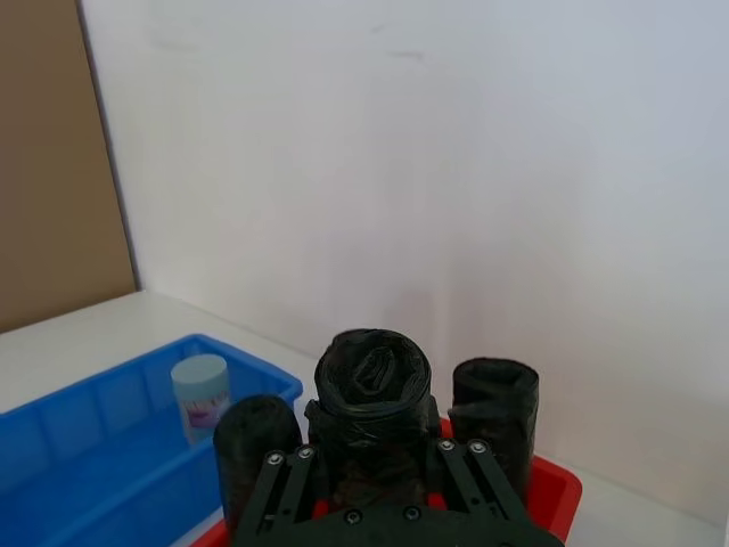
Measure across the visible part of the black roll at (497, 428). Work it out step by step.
Physical size: about 4.5 cm
Edge pixels: (451, 423), (534, 432)
Size in pixels = sqrt((534 - 451)^2 + (432 - 423)^2) = 83 px
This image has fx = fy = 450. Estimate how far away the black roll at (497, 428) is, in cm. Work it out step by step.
Depth = focal length * physical size / size in pixels = 450 * 4.5 / 83 = 24.4 cm
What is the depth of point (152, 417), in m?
0.466
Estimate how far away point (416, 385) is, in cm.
13.8
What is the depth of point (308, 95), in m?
0.470
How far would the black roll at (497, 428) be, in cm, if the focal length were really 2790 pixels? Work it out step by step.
Depth = focal length * physical size / size in pixels = 2790 * 4.5 / 83 = 151.3 cm
